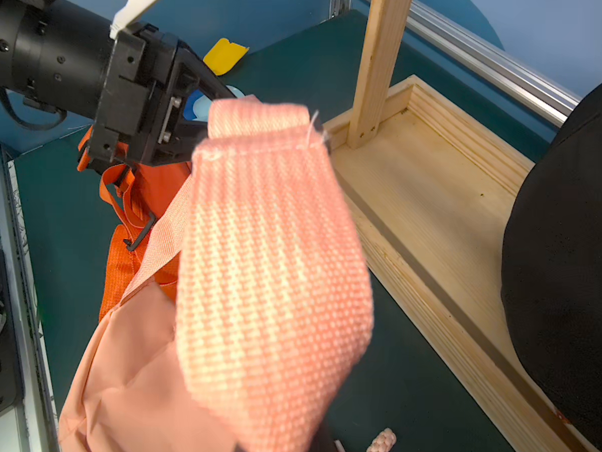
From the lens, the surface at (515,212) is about 40.2 cm away.
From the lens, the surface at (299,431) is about 6.4 cm away.
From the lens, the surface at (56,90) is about 17.6 cm away.
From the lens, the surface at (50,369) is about 36.9 cm away.
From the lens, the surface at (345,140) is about 51.5 cm away.
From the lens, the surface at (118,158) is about 20.3 cm away.
